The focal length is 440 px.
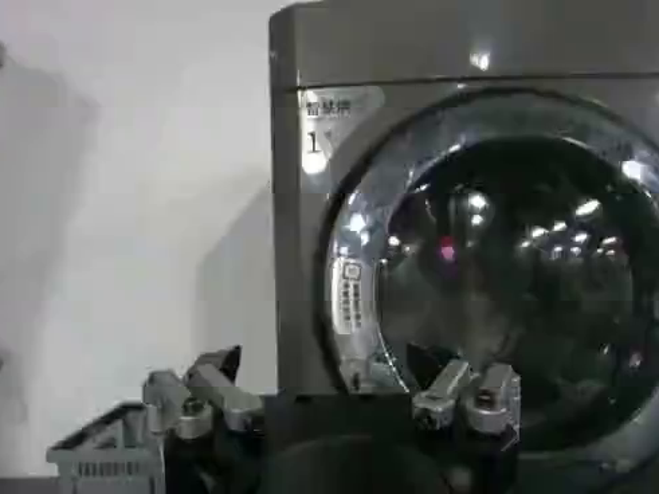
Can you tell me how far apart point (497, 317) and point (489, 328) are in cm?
2.0

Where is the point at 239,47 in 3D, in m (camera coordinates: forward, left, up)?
(1.416, 0.291, 0.640)

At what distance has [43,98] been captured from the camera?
136.3 centimetres

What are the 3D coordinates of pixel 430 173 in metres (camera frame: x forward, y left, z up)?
(0.623, -0.139, 0.101)

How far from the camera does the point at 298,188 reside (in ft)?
2.102

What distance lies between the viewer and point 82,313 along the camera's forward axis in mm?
1322

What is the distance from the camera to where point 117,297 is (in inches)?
52.42

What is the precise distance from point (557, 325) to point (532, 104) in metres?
0.324

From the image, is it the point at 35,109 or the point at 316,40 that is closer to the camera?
the point at 316,40

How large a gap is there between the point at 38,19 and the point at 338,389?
153.4 cm

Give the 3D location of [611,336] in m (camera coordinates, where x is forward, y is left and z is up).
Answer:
(0.661, -0.410, -0.131)

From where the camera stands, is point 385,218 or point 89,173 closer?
point 385,218

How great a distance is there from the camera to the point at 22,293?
1.317 m

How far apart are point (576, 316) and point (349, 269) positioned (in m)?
0.354

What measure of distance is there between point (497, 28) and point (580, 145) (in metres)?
0.220

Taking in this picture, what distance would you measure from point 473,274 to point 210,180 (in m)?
0.950

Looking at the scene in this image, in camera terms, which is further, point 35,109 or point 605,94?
point 35,109

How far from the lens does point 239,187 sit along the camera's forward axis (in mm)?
1378

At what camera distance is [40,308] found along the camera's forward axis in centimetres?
131.7

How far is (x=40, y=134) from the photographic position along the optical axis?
1.355 m

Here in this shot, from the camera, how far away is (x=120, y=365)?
1.314 meters
